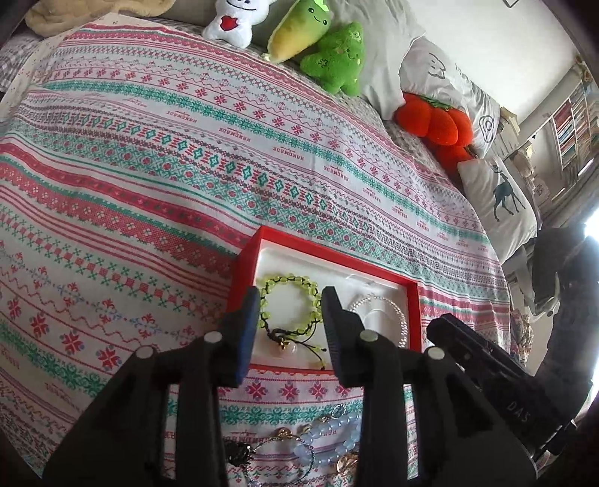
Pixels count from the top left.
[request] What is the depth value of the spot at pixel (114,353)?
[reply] 4.0 inches.
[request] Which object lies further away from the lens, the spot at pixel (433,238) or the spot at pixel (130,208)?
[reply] The spot at pixel (433,238).
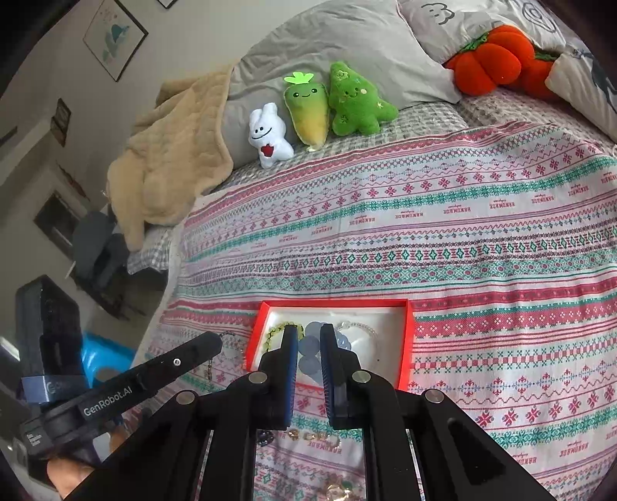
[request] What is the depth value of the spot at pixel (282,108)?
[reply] 21.3 inches.
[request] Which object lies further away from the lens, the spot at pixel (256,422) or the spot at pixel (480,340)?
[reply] The spot at pixel (480,340).
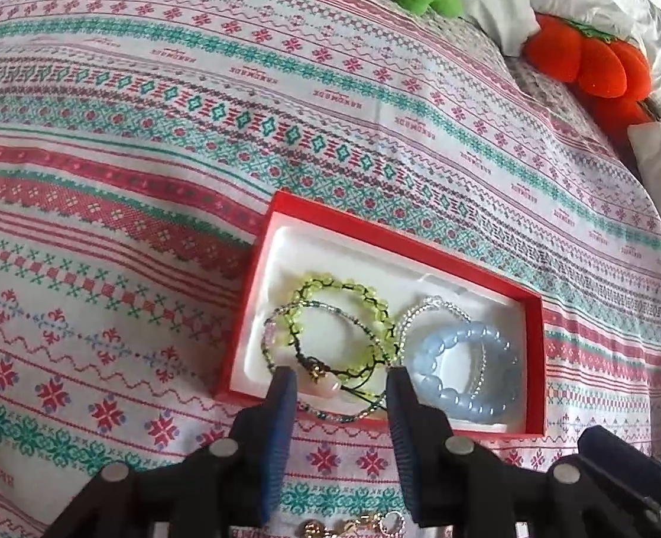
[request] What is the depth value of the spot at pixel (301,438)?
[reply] 6.8 inches.
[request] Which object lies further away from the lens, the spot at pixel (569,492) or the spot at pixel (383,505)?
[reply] The spot at pixel (383,505).
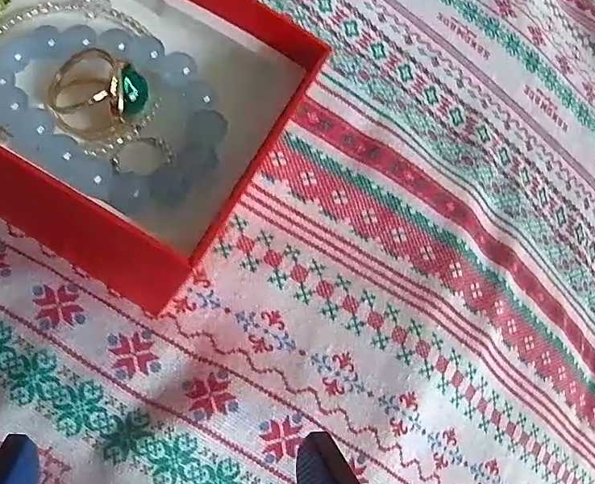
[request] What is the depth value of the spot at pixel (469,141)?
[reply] 9.7 inches.
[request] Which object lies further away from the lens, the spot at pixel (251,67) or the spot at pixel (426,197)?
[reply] The spot at pixel (426,197).
